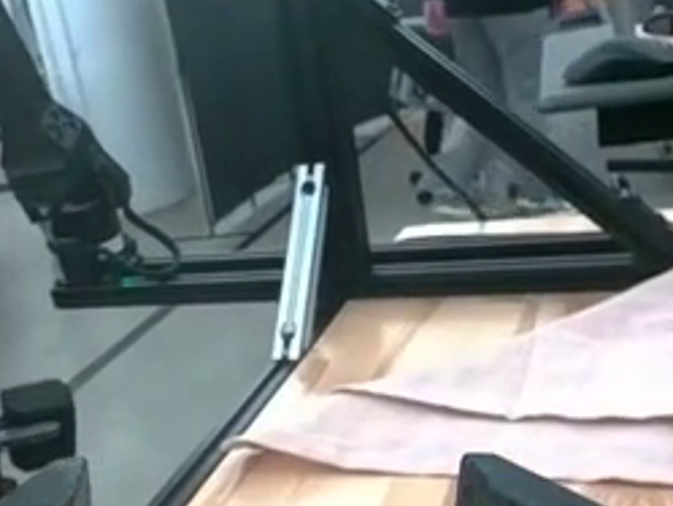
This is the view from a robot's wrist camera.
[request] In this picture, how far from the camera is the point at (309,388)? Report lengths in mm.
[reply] 552 millimetres
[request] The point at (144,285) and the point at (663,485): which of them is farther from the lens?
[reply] The point at (144,285)
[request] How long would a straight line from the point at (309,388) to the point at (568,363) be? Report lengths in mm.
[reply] 152 millimetres
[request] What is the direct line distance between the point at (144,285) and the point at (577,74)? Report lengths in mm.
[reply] 524 millimetres
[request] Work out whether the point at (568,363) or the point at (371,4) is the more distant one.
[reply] The point at (371,4)
